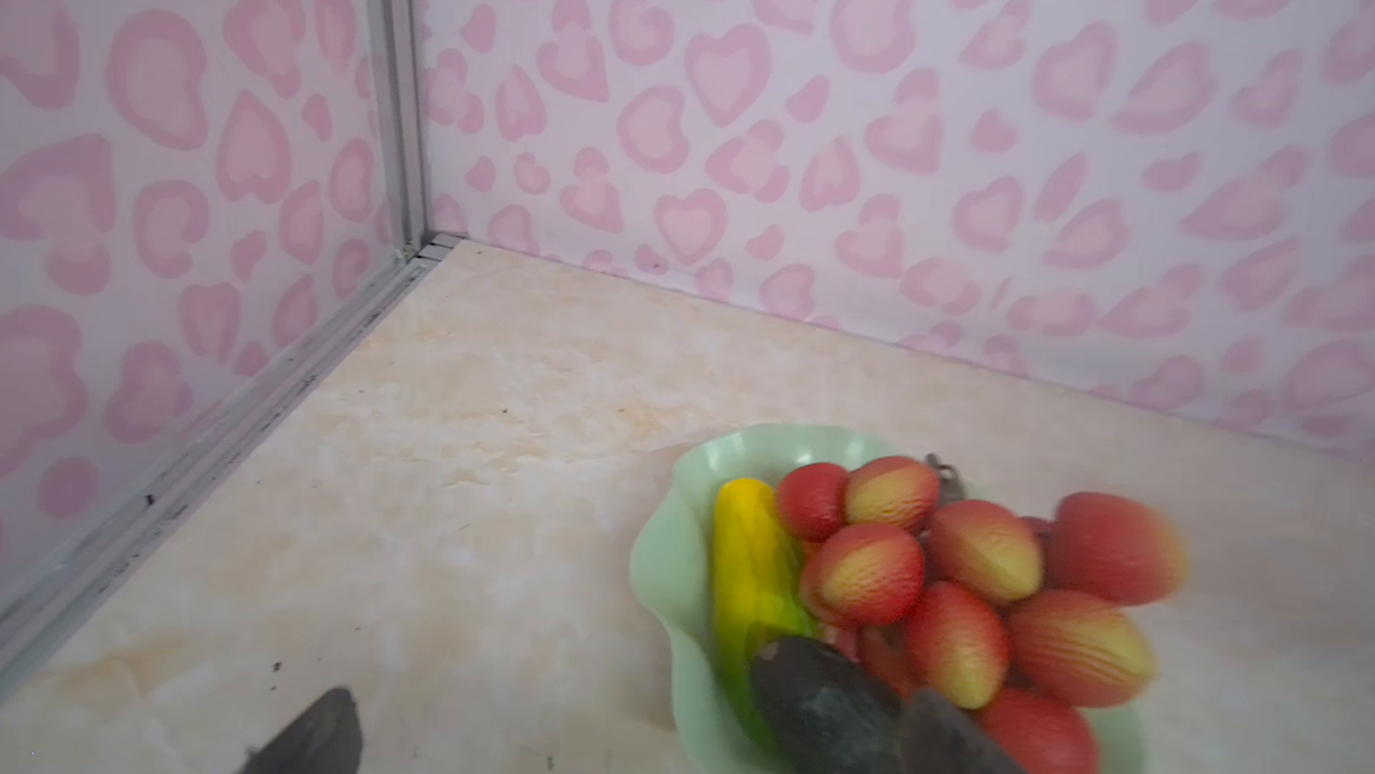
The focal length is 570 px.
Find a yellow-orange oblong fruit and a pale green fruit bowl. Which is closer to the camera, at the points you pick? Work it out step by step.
Yellow-orange oblong fruit: pixel (1082, 648), depth: about 19.8 cm
Pale green fruit bowl: pixel (757, 453), depth: about 34.4 cm
Compare the depths: 19.8 < 34.4
Answer: yellow-orange oblong fruit
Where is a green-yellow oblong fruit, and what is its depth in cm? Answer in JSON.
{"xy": [757, 610], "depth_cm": 27.6}
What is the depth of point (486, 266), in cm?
57.0
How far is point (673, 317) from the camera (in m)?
0.548
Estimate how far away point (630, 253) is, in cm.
61.5
